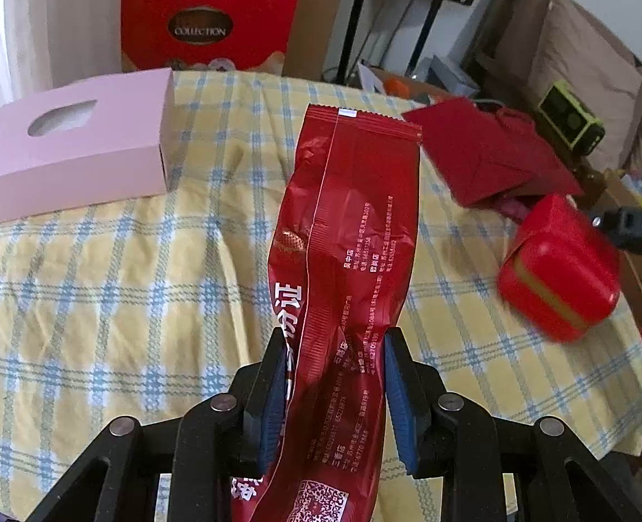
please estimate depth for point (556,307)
Roughly 179 mm
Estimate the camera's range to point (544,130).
Roughly 547 mm
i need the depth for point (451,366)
Roughly 173 mm
